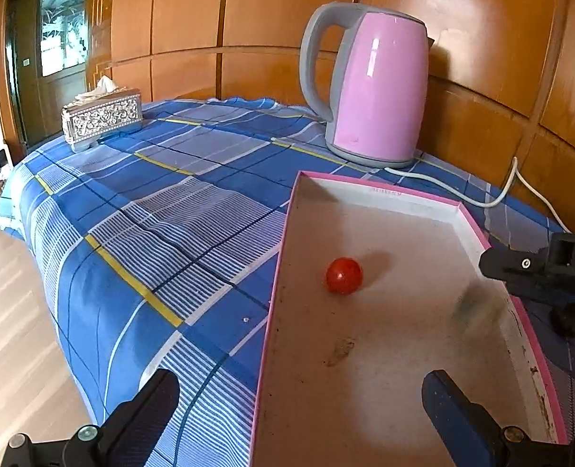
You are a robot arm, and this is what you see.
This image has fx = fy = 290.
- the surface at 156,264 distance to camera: 216 mm
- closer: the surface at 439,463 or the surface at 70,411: the surface at 439,463
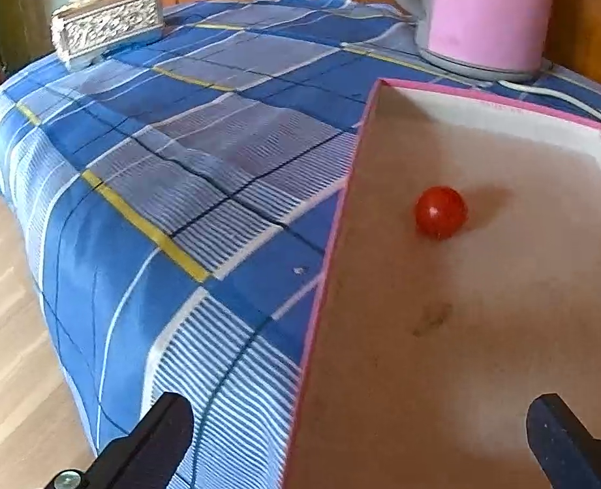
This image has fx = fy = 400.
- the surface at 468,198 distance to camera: 215 mm
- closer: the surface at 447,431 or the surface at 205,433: the surface at 447,431
